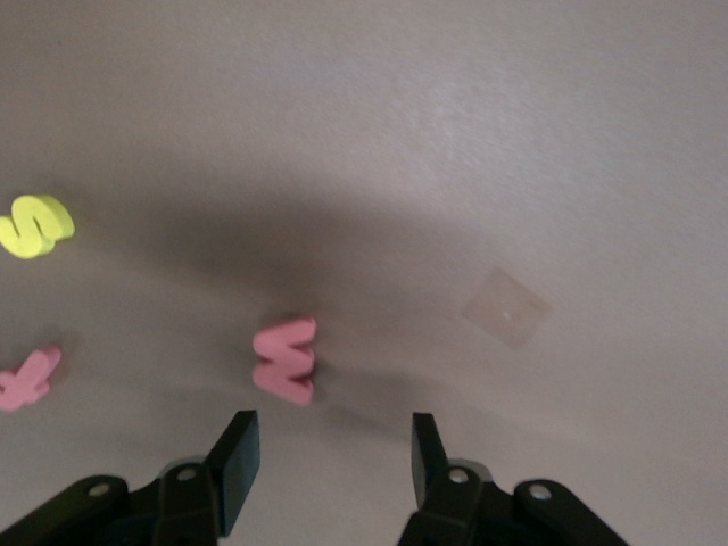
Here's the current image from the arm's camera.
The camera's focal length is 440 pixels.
Q1. If you stretched a string from point (131,38) straight to point (26,112), how long would it be? Give it in m.
A1. 0.049 meters

Q2. Give me the depth of point (26,112). Give it in m.
A2. 0.164 meters

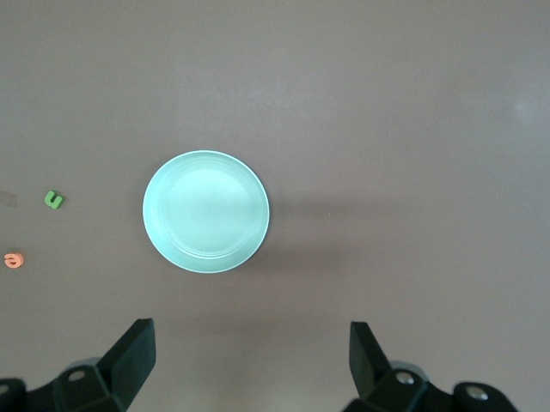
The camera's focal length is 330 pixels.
Q3. If you stretched a string from point (213,102) straight to point (478,115), how long would it be? Give it in m.
A3. 0.427 meters

Q4. Give me the depth of point (198,307). Give it in m.
A4. 0.579 meters

